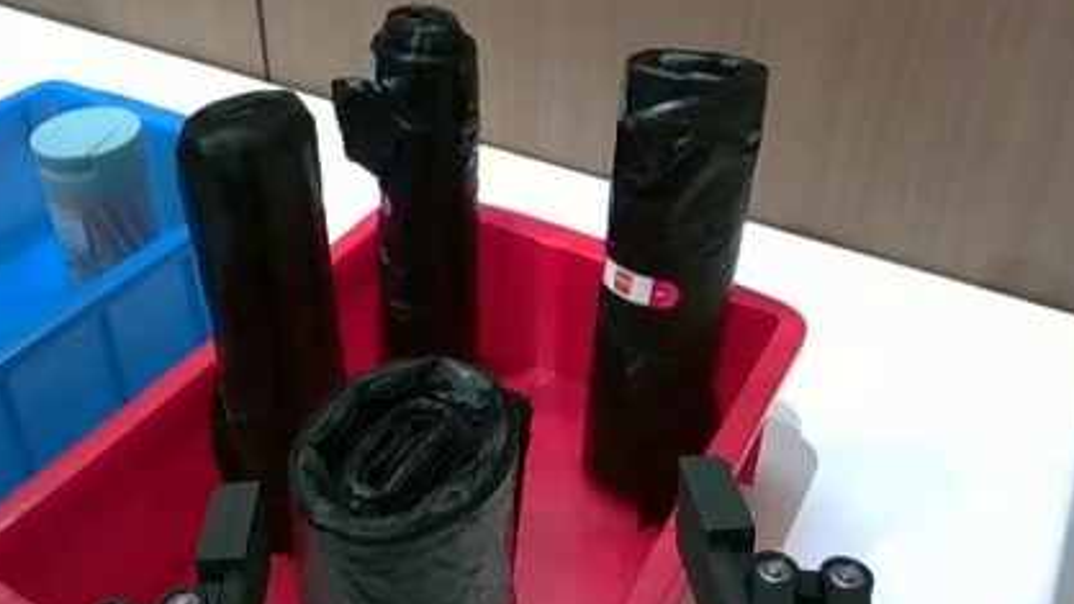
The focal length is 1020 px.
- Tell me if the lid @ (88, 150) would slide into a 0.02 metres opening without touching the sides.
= No.
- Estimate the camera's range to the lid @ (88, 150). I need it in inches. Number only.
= 17.6
